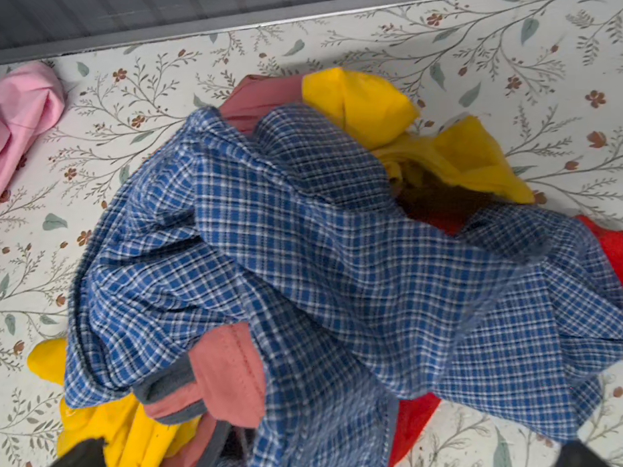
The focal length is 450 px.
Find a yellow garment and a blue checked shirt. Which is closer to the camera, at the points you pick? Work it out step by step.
Yellow garment: pixel (361, 102), depth ~ 24.5 cm
Blue checked shirt: pixel (257, 230), depth ~ 18.7 cm
Compare the depths: 18.7 < 24.5
Closer to the camera: blue checked shirt
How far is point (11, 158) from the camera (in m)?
0.502
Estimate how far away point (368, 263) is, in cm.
19.6
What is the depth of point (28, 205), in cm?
49.4
